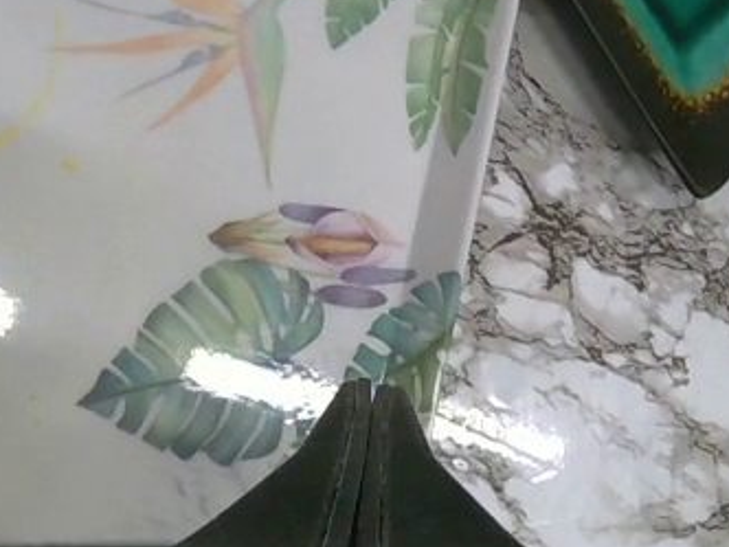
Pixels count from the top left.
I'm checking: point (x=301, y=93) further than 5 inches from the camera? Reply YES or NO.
YES.
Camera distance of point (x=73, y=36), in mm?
Around 229 millimetres.
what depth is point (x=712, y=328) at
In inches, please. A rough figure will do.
Around 13 inches.
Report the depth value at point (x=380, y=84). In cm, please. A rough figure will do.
Around 27 centimetres.
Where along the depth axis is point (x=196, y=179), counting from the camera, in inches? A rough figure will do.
Around 9 inches.
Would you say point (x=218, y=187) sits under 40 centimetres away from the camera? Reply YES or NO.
YES.
